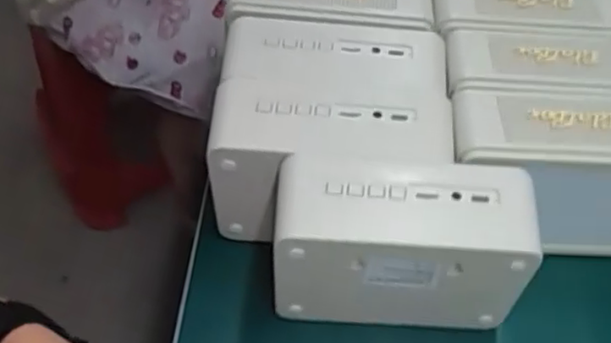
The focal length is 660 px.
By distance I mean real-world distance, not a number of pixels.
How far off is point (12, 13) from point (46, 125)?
59.4 centimetres

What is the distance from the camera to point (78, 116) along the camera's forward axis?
1.284 metres

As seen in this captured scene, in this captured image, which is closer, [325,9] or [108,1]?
[325,9]

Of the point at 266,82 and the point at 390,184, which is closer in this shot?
the point at 390,184

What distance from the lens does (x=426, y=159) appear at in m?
0.357

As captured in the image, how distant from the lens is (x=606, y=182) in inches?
14.88

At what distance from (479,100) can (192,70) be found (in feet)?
1.669

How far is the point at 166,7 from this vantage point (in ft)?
2.711

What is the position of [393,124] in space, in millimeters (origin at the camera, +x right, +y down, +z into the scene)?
(50, -27, 374)

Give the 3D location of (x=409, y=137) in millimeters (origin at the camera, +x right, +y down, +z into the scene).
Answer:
(59, -19, 368)

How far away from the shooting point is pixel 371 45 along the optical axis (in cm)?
40.8

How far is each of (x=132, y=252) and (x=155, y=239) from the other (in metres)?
0.050

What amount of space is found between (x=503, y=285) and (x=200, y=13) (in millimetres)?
585

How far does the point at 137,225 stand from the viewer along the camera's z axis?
126.9 centimetres

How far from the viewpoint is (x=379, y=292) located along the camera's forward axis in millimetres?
376

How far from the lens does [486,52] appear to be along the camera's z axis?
0.411 meters

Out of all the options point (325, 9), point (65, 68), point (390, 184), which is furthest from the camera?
point (65, 68)

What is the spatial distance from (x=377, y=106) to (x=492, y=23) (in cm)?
11.2

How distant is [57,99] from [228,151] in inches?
40.12

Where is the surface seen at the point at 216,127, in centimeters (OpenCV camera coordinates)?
(-4.9, -2.5, 36.7)

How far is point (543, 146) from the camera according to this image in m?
0.367

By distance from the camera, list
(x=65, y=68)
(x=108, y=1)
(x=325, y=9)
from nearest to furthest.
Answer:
1. (x=325, y=9)
2. (x=108, y=1)
3. (x=65, y=68)

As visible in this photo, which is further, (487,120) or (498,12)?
(498,12)
